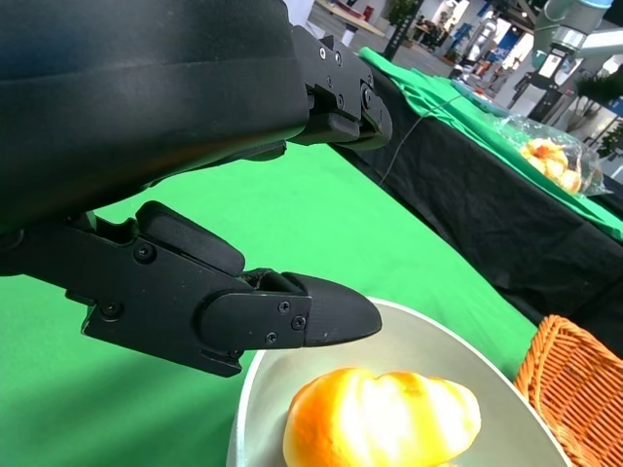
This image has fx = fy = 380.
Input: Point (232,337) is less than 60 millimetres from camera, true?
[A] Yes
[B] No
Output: B
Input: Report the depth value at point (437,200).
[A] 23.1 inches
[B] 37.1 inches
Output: B
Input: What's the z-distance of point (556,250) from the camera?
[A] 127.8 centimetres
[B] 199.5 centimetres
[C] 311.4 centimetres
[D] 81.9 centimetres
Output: D
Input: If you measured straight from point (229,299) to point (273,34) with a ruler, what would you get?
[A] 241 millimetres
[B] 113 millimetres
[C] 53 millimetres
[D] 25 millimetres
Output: C
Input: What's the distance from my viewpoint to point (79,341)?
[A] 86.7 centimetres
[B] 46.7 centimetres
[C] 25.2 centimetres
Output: C
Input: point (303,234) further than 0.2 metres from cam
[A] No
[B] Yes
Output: B
